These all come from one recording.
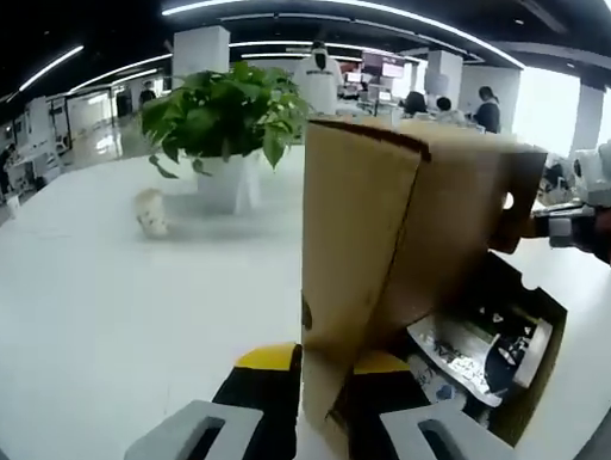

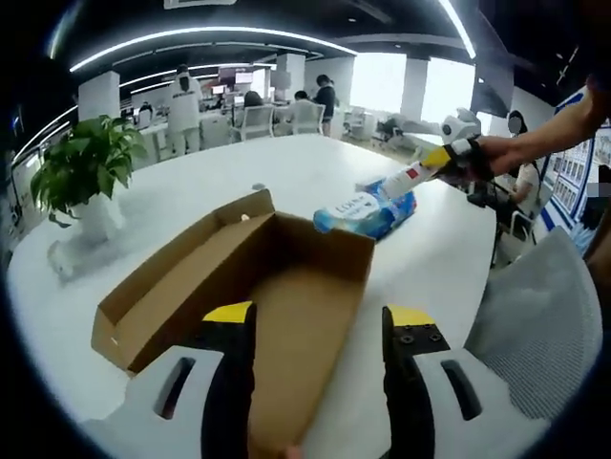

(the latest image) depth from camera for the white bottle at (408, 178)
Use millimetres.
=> 255 millimetres.
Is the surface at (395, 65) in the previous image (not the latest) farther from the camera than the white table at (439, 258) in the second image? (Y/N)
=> Y.
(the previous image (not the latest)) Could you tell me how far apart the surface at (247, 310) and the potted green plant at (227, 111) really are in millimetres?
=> 320 millimetres.
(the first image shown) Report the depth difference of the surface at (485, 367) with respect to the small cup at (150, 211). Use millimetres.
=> -246 millimetres.
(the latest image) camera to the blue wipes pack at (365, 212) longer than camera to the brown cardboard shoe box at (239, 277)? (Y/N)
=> Y.
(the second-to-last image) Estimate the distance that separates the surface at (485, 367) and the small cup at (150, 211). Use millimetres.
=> 537 millimetres.
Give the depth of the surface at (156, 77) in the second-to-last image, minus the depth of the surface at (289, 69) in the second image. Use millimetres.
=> -860 millimetres.
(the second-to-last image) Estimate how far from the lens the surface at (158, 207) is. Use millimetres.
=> 419 millimetres.
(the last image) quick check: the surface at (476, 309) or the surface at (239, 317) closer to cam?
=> The surface at (239, 317).
